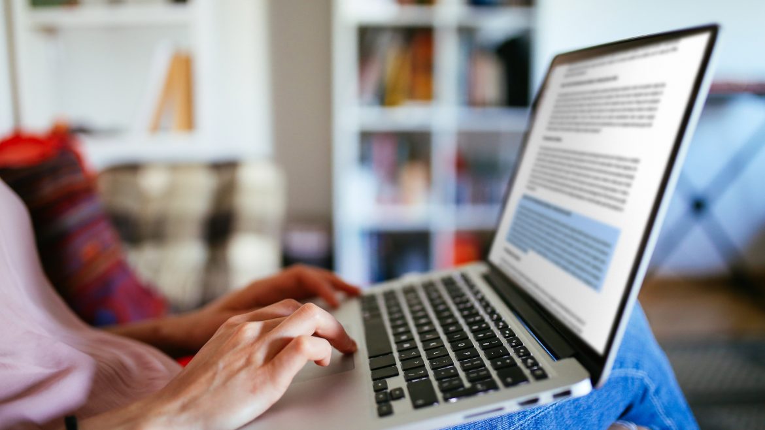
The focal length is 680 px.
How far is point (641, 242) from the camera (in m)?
0.399
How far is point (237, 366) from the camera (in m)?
0.394
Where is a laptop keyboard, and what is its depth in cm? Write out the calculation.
Pixel: (442, 349)
Edges: (364, 332), (546, 372)
Span in the image = √((546 − 364)² + (372 − 332)²) = 186 px
Real span ≈ 12.5 cm
Depth = focal length × real span ÷ span in the image = 680 × 12.5 ÷ 186 = 45.7 cm
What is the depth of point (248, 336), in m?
0.407
